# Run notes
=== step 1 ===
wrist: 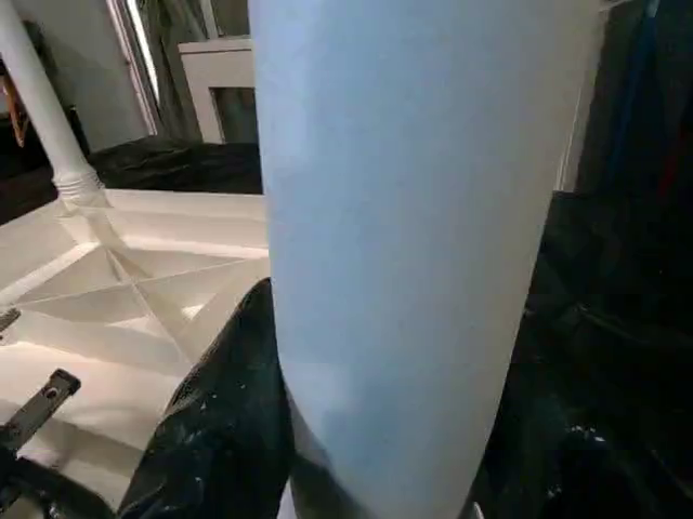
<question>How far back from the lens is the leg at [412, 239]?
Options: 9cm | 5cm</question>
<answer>5cm</answer>
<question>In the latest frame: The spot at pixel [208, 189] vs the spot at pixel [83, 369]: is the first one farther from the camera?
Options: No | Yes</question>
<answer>Yes</answer>
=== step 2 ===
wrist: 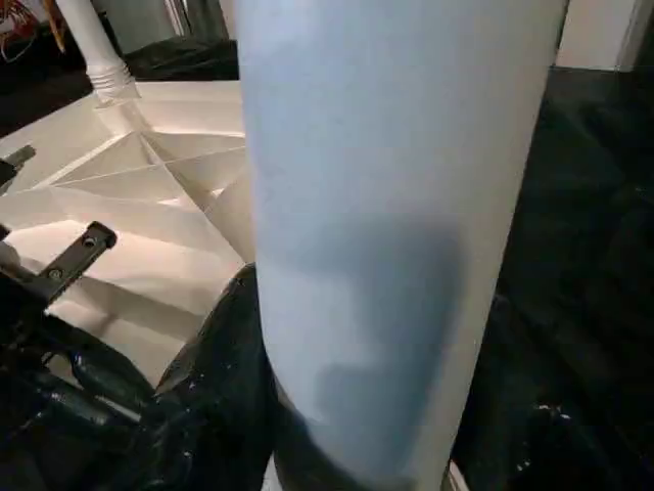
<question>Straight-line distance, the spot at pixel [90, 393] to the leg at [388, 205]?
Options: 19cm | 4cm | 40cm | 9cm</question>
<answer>19cm</answer>
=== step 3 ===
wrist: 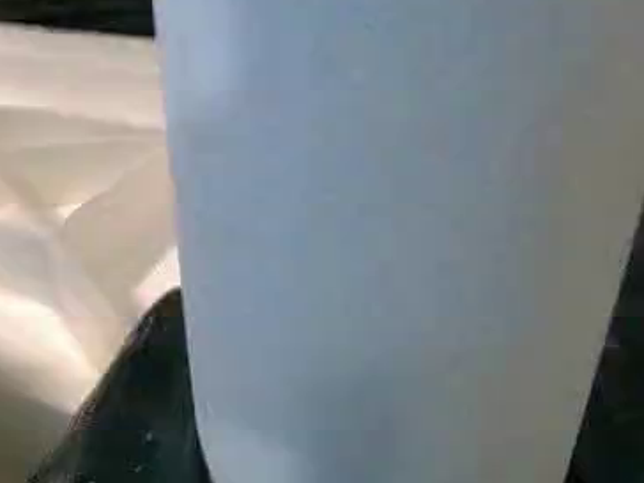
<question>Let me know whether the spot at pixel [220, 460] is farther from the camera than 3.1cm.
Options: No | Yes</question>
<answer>Yes</answer>
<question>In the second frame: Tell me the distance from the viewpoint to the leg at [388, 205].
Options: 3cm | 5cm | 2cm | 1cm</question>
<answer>5cm</answer>
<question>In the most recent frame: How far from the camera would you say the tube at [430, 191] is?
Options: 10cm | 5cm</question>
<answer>5cm</answer>
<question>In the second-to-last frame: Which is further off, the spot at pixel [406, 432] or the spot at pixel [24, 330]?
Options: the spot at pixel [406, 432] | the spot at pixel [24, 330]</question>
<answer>the spot at pixel [24, 330]</answer>
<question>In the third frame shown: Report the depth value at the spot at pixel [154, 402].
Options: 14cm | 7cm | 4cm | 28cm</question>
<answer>7cm</answer>
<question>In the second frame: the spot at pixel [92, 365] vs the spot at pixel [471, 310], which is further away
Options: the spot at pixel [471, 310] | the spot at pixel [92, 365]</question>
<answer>the spot at pixel [92, 365]</answer>
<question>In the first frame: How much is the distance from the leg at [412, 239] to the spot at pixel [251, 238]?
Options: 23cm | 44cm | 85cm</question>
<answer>44cm</answer>
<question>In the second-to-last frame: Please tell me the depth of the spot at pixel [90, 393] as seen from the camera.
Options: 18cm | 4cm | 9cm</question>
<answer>18cm</answer>
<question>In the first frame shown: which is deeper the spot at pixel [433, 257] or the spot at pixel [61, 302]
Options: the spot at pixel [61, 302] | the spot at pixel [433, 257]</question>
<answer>the spot at pixel [61, 302]</answer>
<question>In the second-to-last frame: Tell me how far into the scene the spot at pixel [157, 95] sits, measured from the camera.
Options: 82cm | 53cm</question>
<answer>53cm</answer>
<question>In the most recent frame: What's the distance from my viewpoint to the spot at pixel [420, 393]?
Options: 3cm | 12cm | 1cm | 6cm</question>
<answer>6cm</answer>
